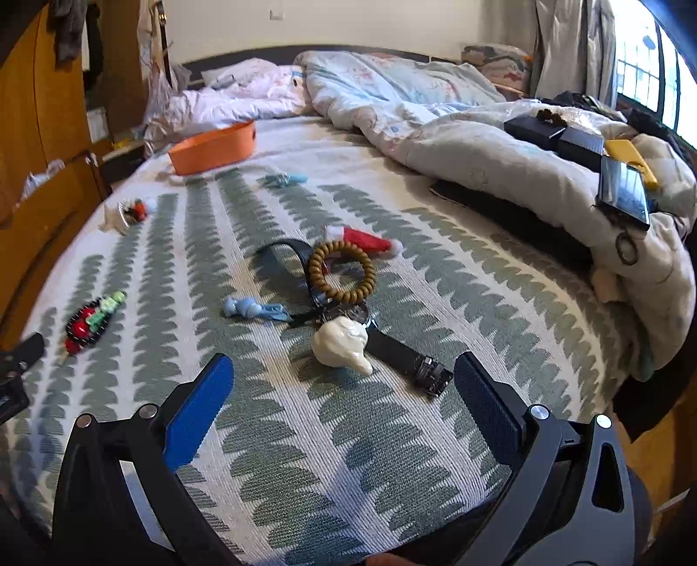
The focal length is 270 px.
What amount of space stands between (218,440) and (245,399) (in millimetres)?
34

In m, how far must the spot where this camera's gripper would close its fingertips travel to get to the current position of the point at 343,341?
0.026

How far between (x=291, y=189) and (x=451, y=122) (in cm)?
30.2

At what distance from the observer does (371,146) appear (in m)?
0.538

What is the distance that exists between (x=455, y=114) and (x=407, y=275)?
361 mm

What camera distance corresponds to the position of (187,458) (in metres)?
0.060

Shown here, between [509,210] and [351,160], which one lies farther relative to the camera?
[351,160]

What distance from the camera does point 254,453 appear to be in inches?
4.94

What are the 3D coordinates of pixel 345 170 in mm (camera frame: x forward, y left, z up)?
(429, -3, 183)

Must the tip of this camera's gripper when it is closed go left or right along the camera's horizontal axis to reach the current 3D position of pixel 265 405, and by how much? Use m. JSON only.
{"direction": "left", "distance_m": 0.050}

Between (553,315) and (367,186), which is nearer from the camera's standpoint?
(553,315)

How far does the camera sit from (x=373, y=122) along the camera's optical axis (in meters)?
0.521

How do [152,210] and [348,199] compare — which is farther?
[152,210]

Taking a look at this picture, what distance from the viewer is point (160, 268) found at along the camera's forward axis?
255mm

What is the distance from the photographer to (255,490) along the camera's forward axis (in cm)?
10.9

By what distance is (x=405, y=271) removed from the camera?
0.231m

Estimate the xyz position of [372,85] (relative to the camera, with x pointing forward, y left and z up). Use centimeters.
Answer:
(98.0, -13.0, 87.7)

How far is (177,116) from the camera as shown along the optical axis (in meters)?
0.747

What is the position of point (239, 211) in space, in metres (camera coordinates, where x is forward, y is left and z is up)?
(0.316, 0.132, 0.087)

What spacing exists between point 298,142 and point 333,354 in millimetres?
533

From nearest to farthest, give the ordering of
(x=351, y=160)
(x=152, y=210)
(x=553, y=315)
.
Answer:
(x=553, y=315), (x=152, y=210), (x=351, y=160)

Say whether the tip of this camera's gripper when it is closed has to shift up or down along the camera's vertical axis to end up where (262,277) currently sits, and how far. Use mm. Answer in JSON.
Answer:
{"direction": "up", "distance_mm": 38}

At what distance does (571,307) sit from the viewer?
19.6 centimetres

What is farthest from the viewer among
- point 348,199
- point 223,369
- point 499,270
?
point 348,199

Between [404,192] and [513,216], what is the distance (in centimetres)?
17.4

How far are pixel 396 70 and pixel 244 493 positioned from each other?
5.052 feet

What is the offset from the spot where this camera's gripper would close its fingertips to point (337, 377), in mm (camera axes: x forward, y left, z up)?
(36, 5, -26)
